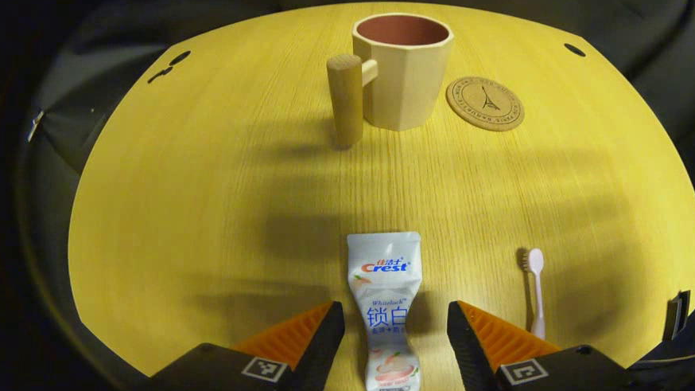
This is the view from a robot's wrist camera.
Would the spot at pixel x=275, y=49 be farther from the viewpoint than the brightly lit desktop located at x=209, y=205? Yes.
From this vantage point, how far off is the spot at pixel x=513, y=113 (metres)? 0.217 metres.
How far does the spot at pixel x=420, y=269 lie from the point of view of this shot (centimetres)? 15.0 centimetres.
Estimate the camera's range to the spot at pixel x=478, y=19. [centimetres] 32.2 centimetres.
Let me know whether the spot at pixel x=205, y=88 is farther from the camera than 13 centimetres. Yes.
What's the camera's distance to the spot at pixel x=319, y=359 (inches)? 3.7 inches.
